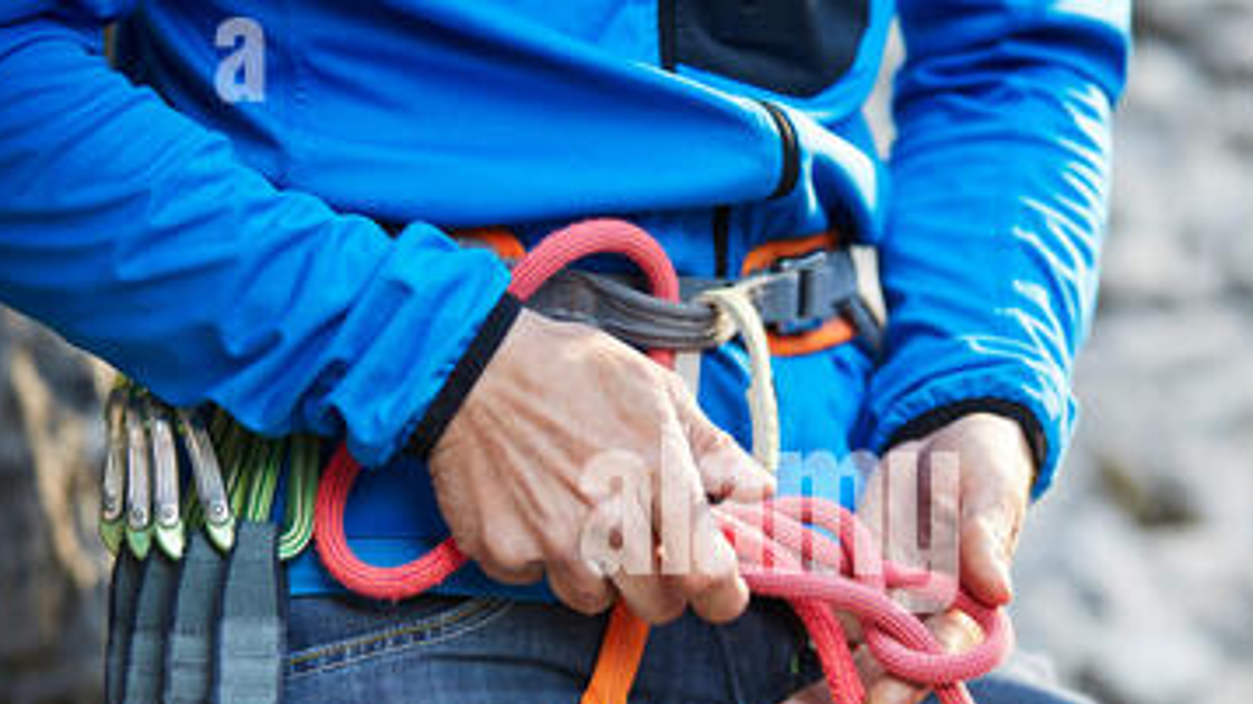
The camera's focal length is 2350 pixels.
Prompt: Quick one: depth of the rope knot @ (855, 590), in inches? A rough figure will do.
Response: 36

